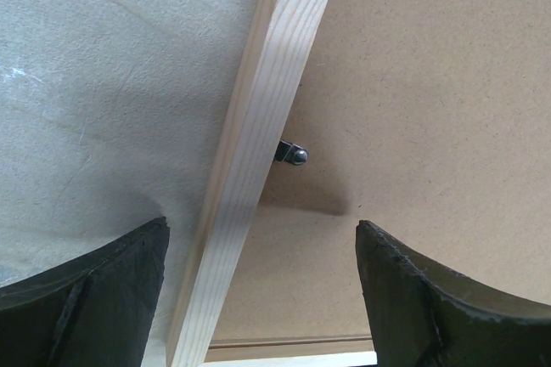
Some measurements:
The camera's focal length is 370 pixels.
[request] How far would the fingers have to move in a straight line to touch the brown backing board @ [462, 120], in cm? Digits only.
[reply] 9.6
